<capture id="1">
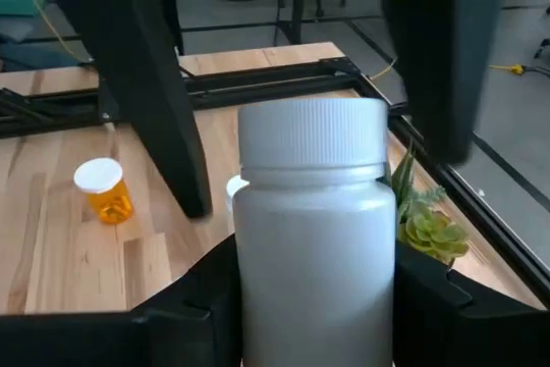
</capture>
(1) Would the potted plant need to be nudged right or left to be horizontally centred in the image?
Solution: Left.
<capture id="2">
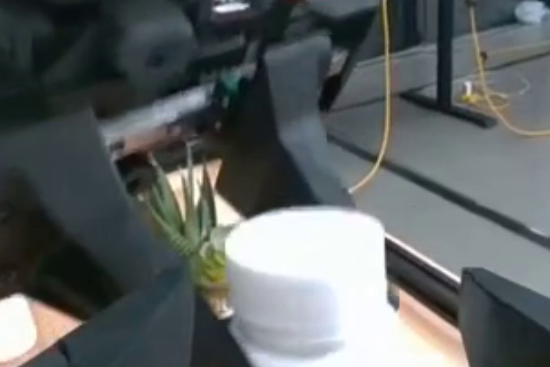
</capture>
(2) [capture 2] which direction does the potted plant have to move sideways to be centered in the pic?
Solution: Right.
